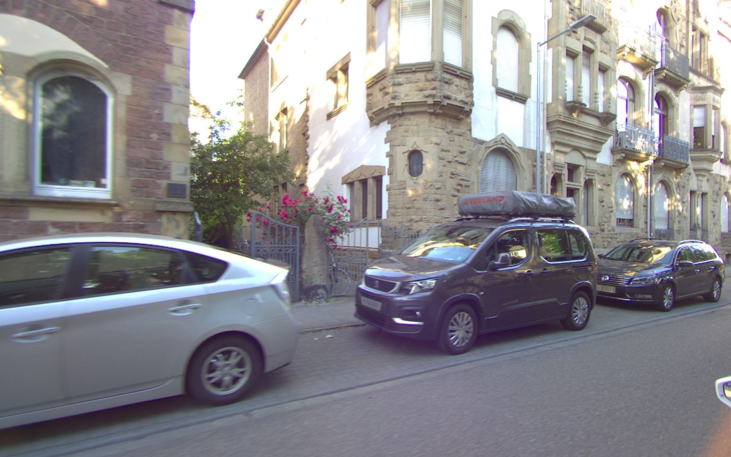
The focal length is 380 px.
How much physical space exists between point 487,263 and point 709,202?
21.8 meters

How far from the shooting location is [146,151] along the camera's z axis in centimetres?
641

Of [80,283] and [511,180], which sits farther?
[511,180]

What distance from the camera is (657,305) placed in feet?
26.9

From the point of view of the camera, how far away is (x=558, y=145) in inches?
496

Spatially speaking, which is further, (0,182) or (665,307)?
(665,307)

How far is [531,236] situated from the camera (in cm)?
582

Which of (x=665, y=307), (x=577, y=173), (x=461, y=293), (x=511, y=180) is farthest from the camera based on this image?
(x=577, y=173)

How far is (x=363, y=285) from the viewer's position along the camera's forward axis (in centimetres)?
549

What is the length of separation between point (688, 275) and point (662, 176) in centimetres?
1033

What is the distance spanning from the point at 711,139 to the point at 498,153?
1483 cm

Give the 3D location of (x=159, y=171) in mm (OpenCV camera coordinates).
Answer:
(-3525, -942, 6504)

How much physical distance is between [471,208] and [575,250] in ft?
6.38

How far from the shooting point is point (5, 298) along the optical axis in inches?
147

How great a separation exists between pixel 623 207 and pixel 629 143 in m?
2.54

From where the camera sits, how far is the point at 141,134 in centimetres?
640

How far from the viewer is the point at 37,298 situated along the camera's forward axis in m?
3.92

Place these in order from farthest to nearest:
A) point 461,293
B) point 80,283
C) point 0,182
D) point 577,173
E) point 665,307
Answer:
point 577,173 → point 665,307 → point 0,182 → point 461,293 → point 80,283

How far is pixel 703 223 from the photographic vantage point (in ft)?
63.0

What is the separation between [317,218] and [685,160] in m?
19.4

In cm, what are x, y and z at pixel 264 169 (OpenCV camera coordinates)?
(-402, -225, 1511)

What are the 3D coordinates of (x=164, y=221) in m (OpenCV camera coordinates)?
(-3.50, -0.11, 6.61)

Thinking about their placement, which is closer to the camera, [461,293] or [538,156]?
[461,293]
